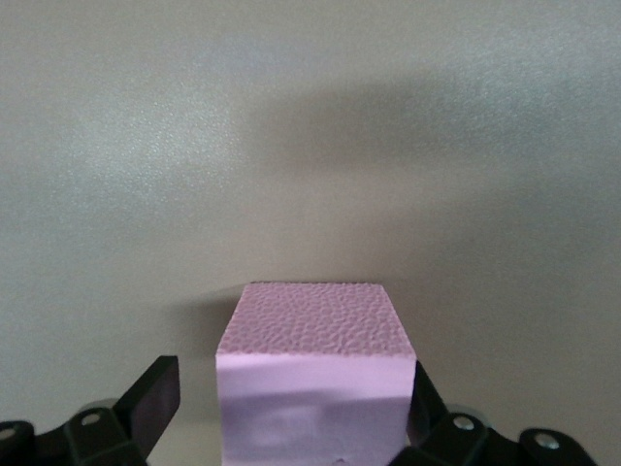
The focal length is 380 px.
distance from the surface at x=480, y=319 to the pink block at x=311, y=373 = 10.0 cm
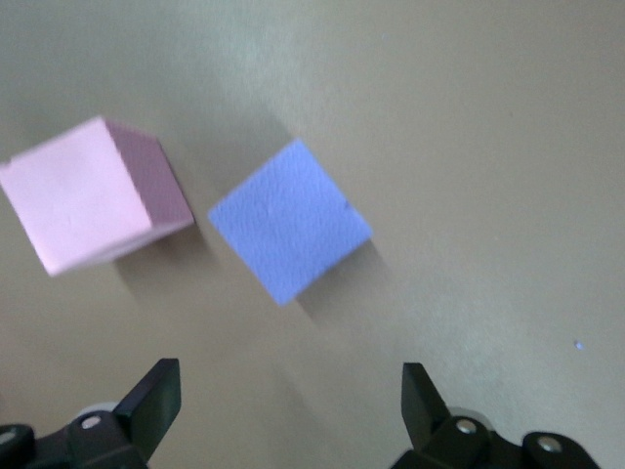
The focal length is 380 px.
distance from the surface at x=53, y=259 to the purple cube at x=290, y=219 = 12.4 cm
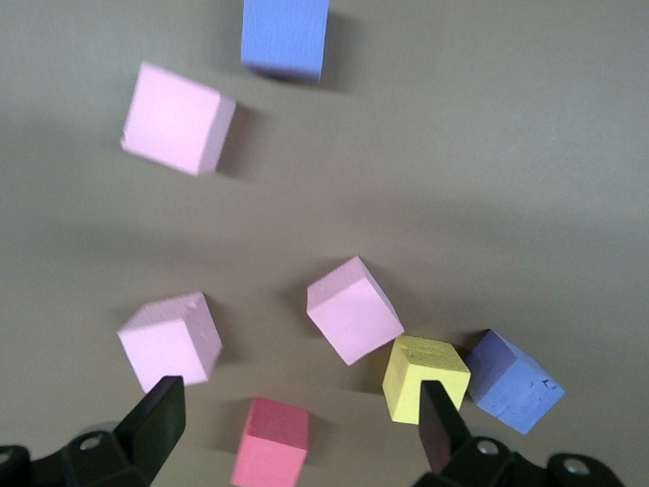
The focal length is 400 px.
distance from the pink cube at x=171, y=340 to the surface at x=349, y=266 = 17.1 cm
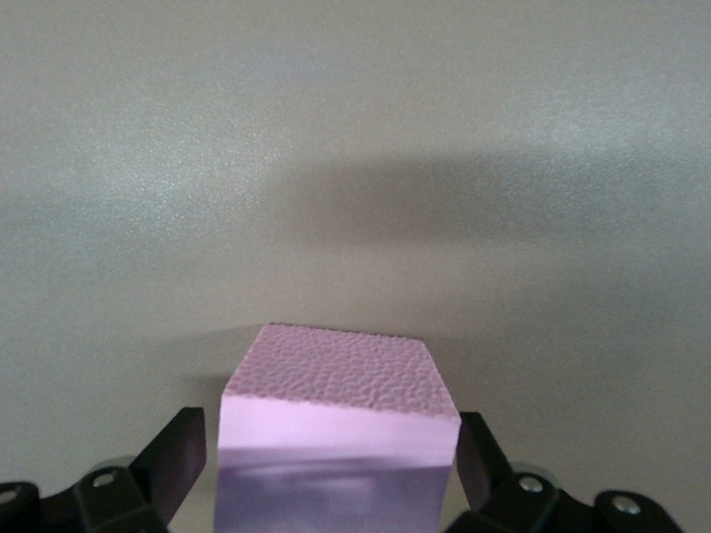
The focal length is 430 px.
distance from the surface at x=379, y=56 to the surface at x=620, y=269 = 11.9 cm
